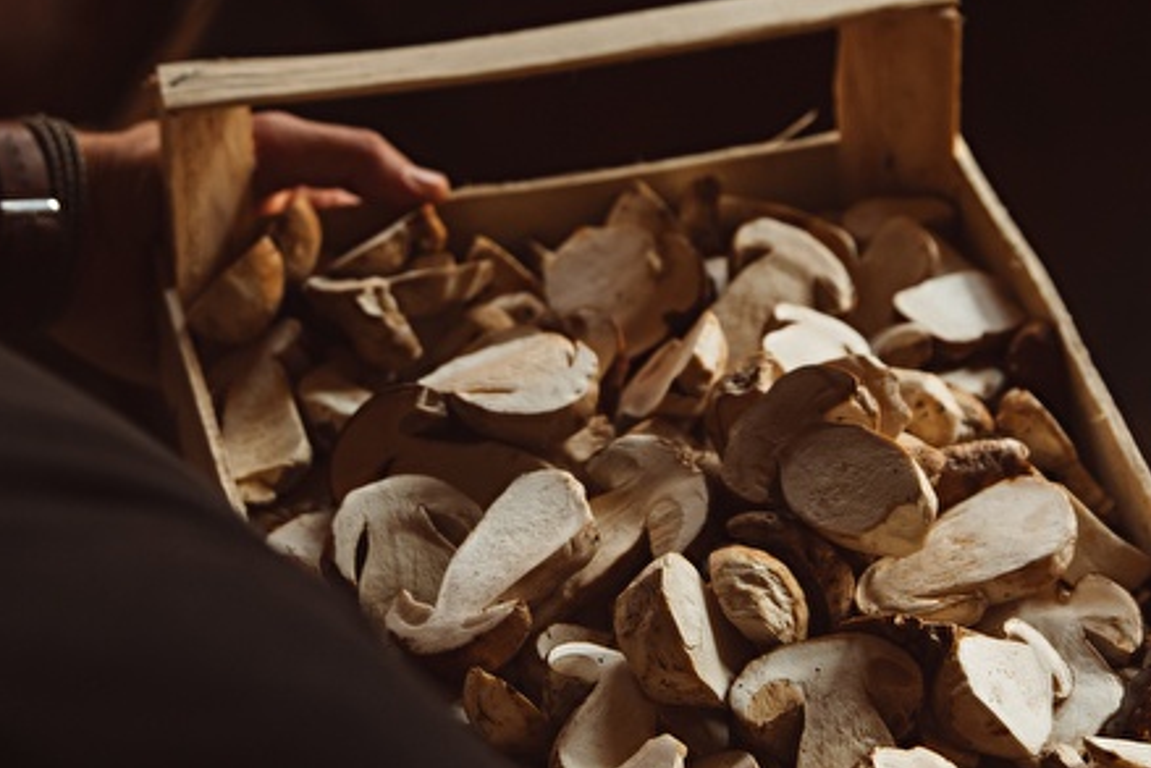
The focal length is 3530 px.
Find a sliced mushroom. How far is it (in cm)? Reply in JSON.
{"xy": [979, 554], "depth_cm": 109.8}
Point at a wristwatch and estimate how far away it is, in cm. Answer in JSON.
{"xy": [32, 218], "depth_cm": 120.3}
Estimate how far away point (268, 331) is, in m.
1.20
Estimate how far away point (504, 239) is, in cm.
127.1
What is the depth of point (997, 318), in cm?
120.6
